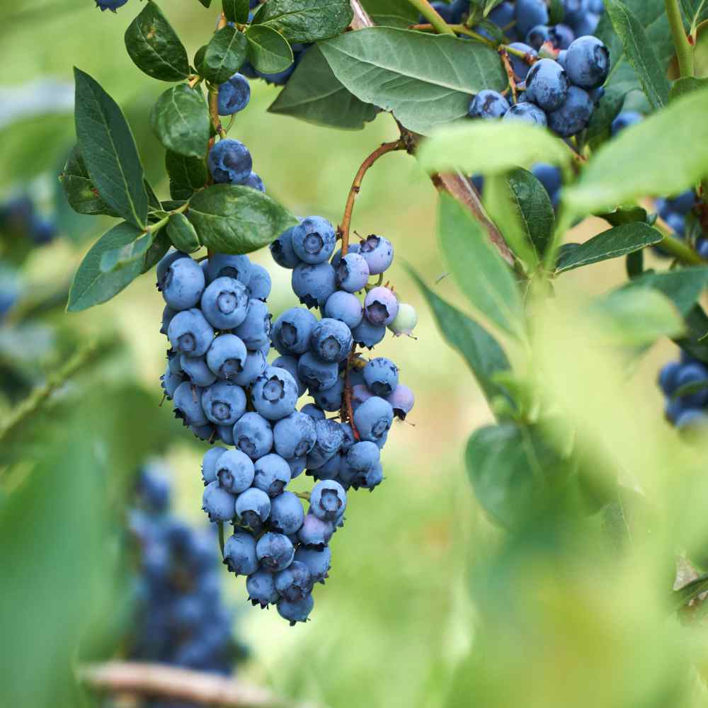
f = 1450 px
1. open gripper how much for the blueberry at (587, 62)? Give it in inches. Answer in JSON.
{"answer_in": 0.6}
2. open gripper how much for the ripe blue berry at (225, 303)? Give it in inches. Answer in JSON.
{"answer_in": 0.5}
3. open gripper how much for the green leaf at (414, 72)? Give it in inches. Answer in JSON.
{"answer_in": 1.1}
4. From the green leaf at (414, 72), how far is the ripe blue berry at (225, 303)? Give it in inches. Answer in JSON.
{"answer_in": 3.9}
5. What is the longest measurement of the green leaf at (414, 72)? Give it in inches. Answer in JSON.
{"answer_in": 2.1}
